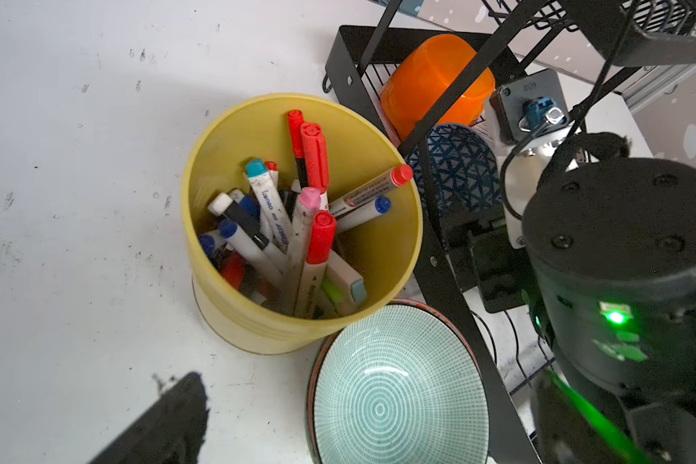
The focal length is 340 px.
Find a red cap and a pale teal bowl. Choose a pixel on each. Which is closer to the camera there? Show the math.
Red cap: pixel (323, 226), depth ≈ 17.1 cm
Pale teal bowl: pixel (401, 404), depth ≈ 24.5 cm
Compare the depths: 17.1 < 24.5
Answer: red cap
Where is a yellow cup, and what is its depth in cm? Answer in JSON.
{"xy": [245, 135], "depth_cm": 18.9}
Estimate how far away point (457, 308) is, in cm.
28.2
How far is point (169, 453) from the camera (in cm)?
7.8
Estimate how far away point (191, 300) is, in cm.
26.1
